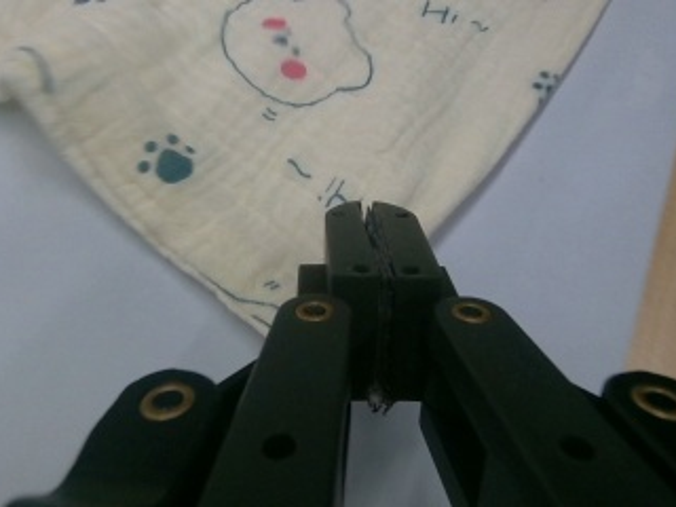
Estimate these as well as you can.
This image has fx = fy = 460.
From where the picture was taken, the surface at (535, 216) is about 14 cm away.
Measured from the camera, the surface at (279, 252) is 11 cm away.
From the viewpoint of this photo, the surface at (13, 32) is 15 cm away.
In this image, the surface at (643, 203) is behind the surface at (9, 195) by roughly 2 cm.
